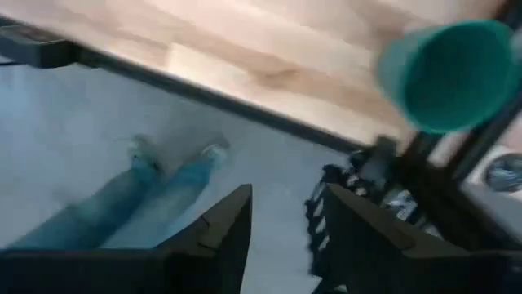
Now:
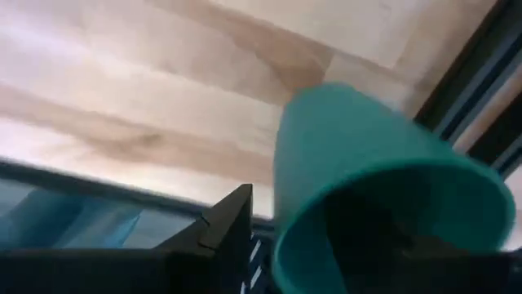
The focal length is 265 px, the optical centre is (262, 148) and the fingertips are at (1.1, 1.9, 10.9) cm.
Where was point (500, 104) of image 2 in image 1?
out of view
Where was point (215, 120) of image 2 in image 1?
[332, 60]
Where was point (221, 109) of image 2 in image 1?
[336, 53]
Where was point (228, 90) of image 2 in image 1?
[342, 39]
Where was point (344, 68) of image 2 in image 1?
[416, 26]
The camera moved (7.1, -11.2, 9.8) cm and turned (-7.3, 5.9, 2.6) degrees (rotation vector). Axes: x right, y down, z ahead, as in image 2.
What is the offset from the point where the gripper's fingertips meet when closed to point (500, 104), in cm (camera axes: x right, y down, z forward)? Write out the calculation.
Same point in image 1: out of view, so can't triangulate
Estimated depth: about 16.1 cm
Right of the camera: about 14.7 cm
Down from the camera: about -2.7 cm
Offset = (right, down, depth) - fingertips = (14.7, -2.7, 16.1) - (1.1, 1.9, 10.9) = (13.6, -4.6, 5.2) cm
Between the fingers? no
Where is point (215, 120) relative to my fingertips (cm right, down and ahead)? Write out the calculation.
Same point in image 1: (332, 60)
Lens distortion: small
With the camera's turn undone = (332, 60) rotated by (7.3, -5.9, -2.6) degrees = (301, 20)
Parallax in y = 20 - 120 = -100 px
Pixels from centre = 20 - 148 = -128 px
Depth = (focal length * move down - pixels from centre * move ahead) / parallax = (265 * (-11.2) - (-128) * 9.8) / (-100) = (-2968 - (-1254.4)) / (-100) = -1713.6 / (-100) = 17.1 cm
Right of the camera = (x - centre x) * depth / focal length = (215 - 262) * 17.1 / 265 = -3.0 cm
Down from the camera = (y - centre y) * depth / focal length = (120 - 148) * 17.1 / 265 = -1.8 cm
Offset = (right, down, depth) - fingertips = (-3.0, -1.8, 17.1) - (1.1, 1.9, 10.9) = (-4.1, -3.7, 6.2) cm
Between the fingers? no
